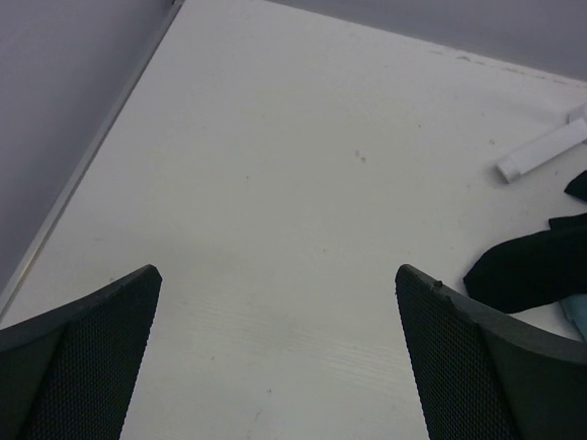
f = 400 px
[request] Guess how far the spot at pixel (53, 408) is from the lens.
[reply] 3.3 inches.
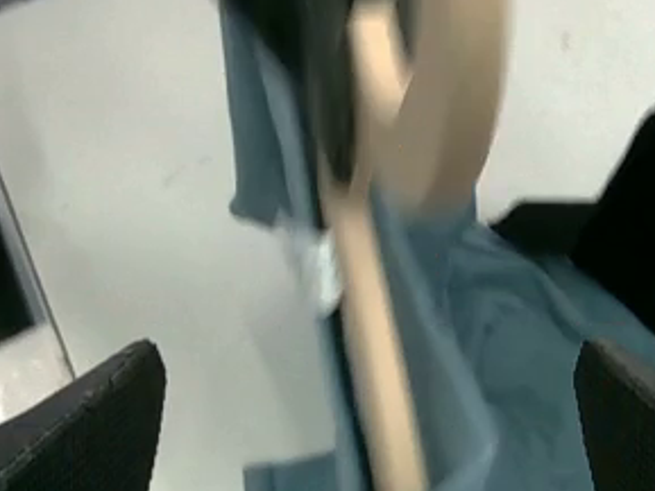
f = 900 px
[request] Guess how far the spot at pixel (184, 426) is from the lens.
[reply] 23.4 inches.
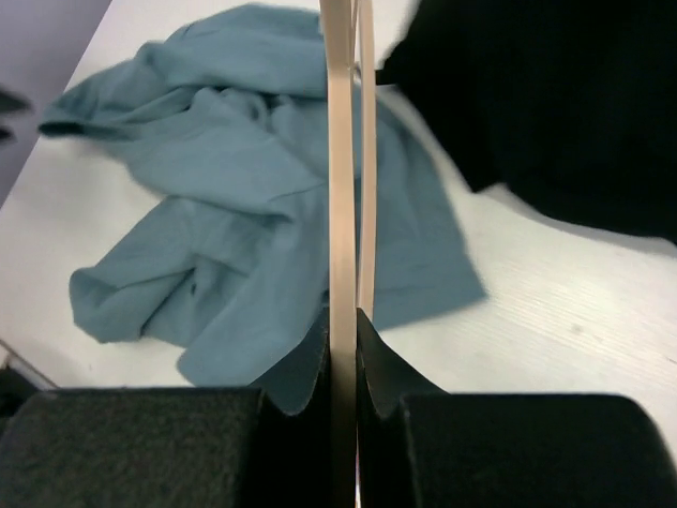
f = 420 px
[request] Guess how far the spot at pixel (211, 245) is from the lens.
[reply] 13.8 inches.
